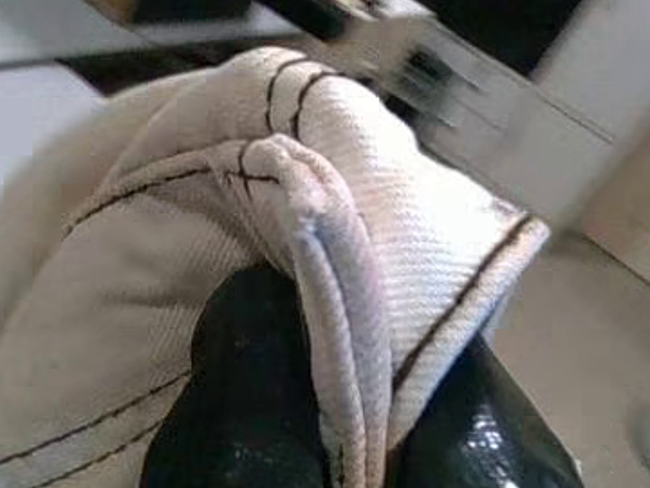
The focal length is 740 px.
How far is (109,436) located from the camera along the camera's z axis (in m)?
0.101

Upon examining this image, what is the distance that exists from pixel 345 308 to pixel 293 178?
0.015 metres

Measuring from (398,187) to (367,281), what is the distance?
13 mm

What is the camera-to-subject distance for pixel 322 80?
8.6cm

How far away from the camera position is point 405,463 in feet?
0.200

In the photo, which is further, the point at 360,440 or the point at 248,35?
the point at 248,35

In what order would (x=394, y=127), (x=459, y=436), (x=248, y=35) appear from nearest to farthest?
(x=459, y=436), (x=394, y=127), (x=248, y=35)

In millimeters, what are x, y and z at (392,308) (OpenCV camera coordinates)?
(6, 6, 65)

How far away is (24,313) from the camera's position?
11.1 centimetres

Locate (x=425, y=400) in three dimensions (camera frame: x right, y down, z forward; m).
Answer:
(0.008, 0.013, 0.063)

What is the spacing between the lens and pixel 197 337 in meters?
0.077

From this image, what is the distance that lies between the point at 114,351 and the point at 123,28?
770 millimetres

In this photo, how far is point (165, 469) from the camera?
5.9cm

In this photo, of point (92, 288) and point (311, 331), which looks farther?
point (92, 288)

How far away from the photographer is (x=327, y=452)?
0.206 feet

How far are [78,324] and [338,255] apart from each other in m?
0.057

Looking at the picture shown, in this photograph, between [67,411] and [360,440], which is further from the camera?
[67,411]

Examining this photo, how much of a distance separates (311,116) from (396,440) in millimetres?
38

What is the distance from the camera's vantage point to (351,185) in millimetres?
74

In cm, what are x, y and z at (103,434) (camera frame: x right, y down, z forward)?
(-3.1, 2.7, 10.2)

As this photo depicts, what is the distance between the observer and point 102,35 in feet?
2.508

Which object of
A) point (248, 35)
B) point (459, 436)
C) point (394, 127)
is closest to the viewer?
point (459, 436)
